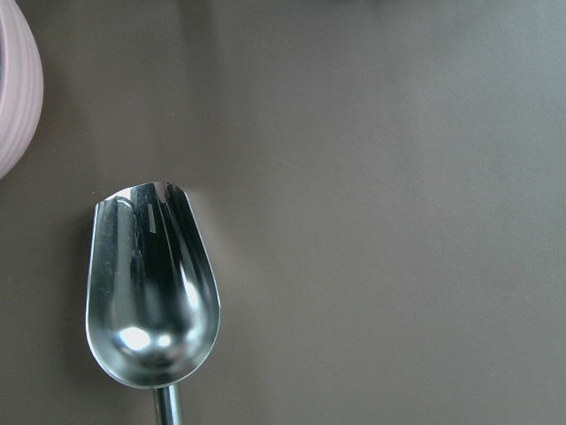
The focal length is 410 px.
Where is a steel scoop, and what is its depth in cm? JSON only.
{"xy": [152, 294], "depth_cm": 31.4}
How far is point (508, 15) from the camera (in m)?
0.317
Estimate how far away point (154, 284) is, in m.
0.315
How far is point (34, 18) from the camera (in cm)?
32.3
